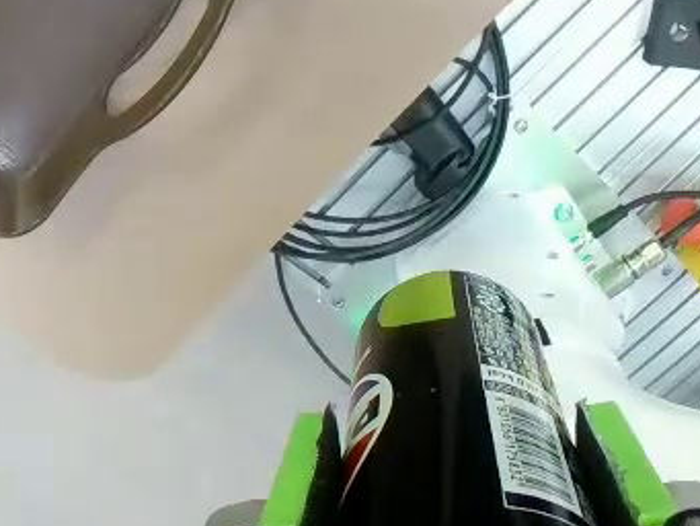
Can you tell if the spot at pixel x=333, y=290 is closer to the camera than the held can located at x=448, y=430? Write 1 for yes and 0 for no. 0
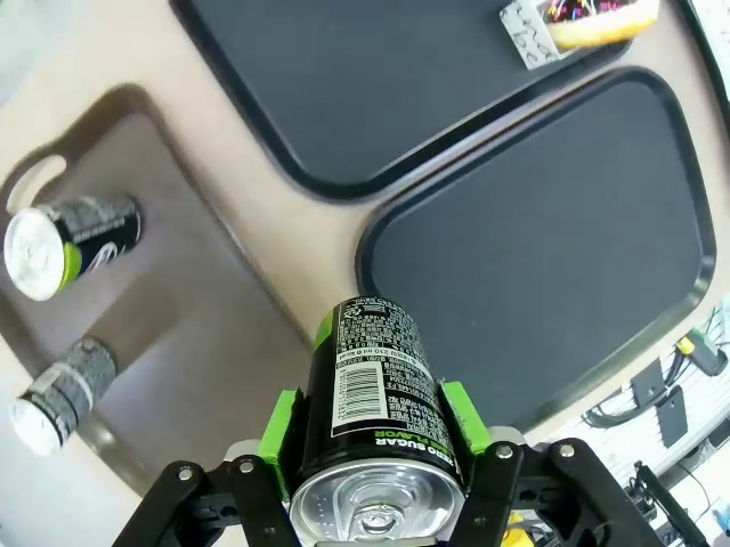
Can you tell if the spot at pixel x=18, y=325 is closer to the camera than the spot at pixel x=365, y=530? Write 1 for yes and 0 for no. 0
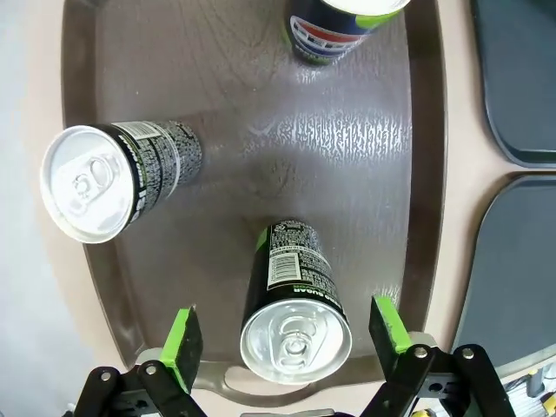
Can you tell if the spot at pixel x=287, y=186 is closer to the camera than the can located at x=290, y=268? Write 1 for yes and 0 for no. 0
